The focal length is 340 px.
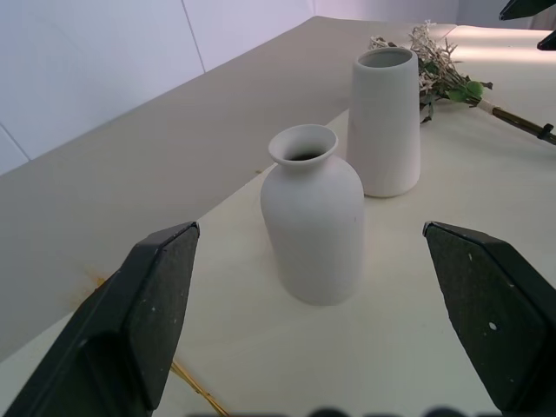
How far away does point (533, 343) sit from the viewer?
0.061 meters

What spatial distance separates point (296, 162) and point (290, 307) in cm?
13.9

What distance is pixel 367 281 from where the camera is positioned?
300 mm

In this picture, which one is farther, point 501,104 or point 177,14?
point 177,14

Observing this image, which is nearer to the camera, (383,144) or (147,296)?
(147,296)

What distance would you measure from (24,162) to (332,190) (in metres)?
0.599

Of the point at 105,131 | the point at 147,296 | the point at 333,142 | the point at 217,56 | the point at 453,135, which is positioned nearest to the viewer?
the point at 147,296

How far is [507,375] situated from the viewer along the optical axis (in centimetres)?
6.8

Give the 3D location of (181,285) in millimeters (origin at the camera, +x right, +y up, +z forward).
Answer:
(-25, -19, 86)

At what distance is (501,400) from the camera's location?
0.070 meters

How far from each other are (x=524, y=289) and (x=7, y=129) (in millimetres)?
700

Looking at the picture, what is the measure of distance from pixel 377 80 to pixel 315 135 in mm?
99

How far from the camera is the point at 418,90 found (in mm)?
316

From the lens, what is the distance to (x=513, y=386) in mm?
67

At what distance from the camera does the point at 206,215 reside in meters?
0.401

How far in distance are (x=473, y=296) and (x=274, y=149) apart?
0.562 feet

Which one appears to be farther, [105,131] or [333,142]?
[105,131]

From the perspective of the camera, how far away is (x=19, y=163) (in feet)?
1.893

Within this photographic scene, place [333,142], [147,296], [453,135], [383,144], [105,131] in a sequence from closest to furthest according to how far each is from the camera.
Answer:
[147,296] → [333,142] → [383,144] → [453,135] → [105,131]

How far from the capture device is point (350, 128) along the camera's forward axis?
0.342 m

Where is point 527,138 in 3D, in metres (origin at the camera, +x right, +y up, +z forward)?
(0.298, 0.086, 0.405)

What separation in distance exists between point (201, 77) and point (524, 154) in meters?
0.620

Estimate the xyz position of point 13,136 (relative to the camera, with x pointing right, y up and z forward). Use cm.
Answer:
(-43.8, 12.1, 55.5)
